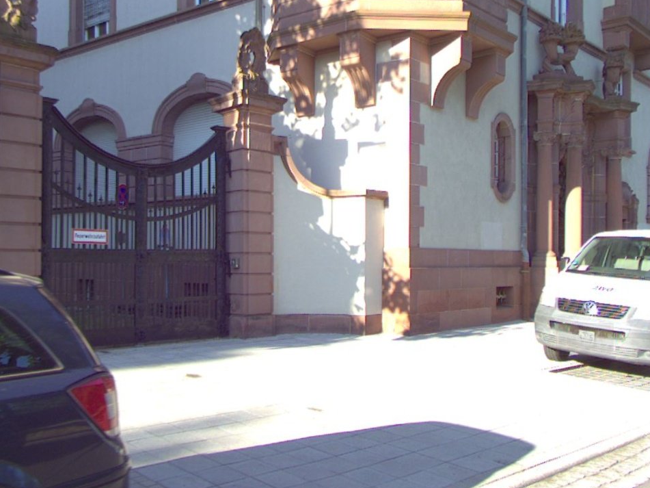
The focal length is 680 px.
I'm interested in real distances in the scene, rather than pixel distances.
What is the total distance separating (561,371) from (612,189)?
1001 cm

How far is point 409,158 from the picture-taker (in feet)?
40.6

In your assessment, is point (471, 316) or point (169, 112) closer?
point (471, 316)

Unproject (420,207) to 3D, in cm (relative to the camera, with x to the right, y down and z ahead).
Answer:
(168, -63, 1260)

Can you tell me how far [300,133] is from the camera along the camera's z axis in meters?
13.6

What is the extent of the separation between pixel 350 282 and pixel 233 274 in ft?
7.09

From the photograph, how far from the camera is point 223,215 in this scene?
11.4 meters

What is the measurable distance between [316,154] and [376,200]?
1.75 meters

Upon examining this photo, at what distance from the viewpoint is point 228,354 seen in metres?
9.95

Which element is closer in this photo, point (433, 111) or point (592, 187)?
point (433, 111)

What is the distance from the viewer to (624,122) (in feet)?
60.7

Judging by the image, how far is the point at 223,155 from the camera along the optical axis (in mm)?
11356

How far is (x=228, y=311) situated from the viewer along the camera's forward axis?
38.0 feet

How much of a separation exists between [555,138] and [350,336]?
7.25 metres

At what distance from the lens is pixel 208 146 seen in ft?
37.0

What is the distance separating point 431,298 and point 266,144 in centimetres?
405

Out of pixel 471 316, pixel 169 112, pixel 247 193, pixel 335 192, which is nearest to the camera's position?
pixel 247 193

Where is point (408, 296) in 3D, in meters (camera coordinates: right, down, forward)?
(1.43, 0.88, 12.30)

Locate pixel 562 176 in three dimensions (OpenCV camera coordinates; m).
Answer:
(5.93, -1.64, 18.24)

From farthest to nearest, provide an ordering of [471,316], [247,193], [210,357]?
[471,316] → [247,193] → [210,357]

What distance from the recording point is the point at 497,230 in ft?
48.7

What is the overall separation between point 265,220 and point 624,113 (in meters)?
11.3

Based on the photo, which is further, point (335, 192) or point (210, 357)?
point (335, 192)
